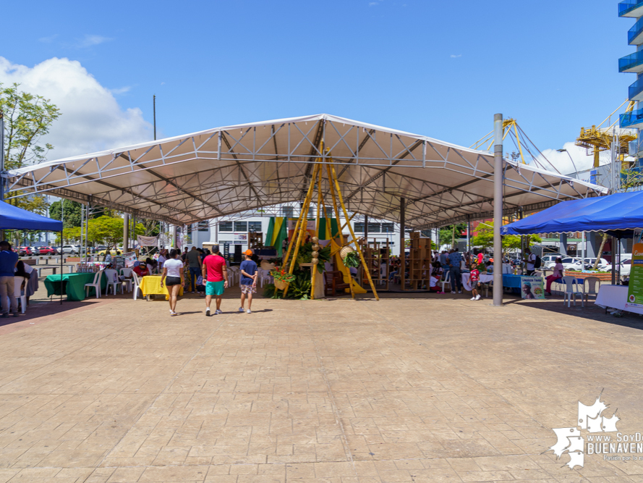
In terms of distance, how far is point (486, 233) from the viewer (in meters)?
44.5

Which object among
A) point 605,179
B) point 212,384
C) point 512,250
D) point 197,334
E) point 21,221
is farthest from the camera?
point 512,250

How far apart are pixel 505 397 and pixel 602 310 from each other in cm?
887

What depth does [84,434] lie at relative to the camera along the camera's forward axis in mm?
3854

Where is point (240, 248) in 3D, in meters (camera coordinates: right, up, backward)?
(-5.55, -0.44, -31.95)

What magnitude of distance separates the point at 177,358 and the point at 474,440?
4.22m

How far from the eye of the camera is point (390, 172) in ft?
58.2

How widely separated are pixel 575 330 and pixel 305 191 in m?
17.0

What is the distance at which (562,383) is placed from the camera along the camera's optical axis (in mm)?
5243

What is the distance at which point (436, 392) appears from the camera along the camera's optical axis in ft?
16.3

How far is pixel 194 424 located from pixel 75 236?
132ft

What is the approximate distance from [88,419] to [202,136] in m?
9.78

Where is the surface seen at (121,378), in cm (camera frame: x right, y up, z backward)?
(-233, -159, -546)

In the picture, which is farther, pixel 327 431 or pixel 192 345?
pixel 192 345

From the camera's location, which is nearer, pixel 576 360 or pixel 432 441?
pixel 432 441

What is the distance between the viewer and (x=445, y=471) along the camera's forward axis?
10.5 ft

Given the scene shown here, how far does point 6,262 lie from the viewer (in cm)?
1035

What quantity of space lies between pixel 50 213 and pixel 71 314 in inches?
2668

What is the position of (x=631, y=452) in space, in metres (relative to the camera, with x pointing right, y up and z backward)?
(2.37, -1.62, -3.52)

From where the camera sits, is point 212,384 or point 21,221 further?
point 21,221

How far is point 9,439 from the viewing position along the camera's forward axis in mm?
3739

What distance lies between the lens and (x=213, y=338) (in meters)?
7.81

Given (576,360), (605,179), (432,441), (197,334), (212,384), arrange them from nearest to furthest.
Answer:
(432,441)
(212,384)
(576,360)
(197,334)
(605,179)
